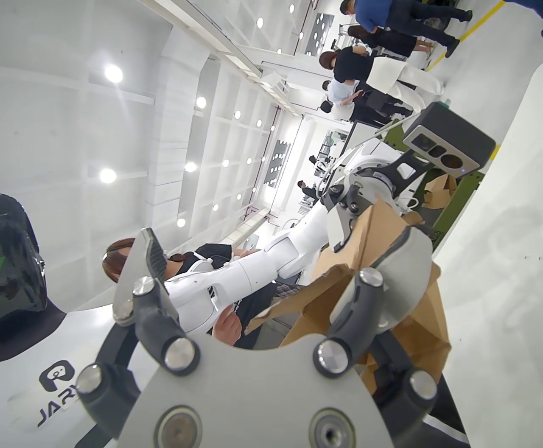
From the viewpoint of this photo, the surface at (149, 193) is 4.07 m away.
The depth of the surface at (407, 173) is 0.25 m.
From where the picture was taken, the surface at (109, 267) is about 0.71 m away.
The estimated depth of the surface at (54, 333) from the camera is 0.25 m.
